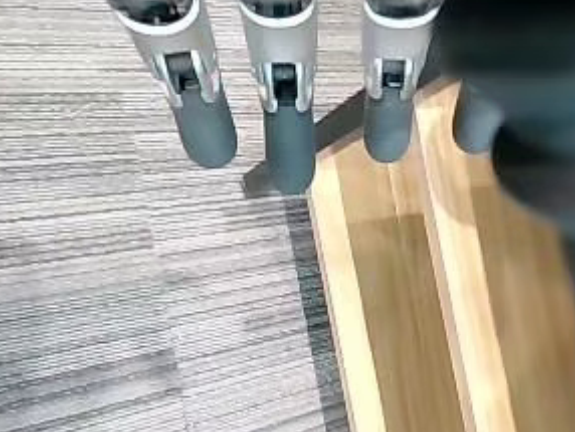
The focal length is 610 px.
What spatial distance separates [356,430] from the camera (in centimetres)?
51.5

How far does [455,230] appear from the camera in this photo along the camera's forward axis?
37.4 cm

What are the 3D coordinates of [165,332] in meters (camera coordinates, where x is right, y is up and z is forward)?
(-0.110, -0.106, 0.552)

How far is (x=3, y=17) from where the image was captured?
54.1cm

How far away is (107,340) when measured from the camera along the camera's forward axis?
1.743 feet

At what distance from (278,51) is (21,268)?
1.465ft

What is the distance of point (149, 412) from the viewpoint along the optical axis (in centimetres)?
53.5

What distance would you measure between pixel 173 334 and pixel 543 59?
52.9 cm

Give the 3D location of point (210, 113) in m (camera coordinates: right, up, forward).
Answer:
(-0.019, 0.025, 0.154)

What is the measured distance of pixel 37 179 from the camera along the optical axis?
1.742ft

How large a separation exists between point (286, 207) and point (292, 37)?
49.5 centimetres

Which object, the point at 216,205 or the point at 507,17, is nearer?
the point at 507,17

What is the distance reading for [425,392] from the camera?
534 millimetres

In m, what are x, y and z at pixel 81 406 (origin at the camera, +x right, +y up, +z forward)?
(-0.173, -0.162, 0.514)

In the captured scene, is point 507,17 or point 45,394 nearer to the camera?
point 507,17

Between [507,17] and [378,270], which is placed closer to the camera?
[507,17]

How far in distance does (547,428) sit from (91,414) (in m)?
0.366

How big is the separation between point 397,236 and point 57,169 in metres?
0.303

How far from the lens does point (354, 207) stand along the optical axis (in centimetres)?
53.8

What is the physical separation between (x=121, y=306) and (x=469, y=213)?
32.1 centimetres

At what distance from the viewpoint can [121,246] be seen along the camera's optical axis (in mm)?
549
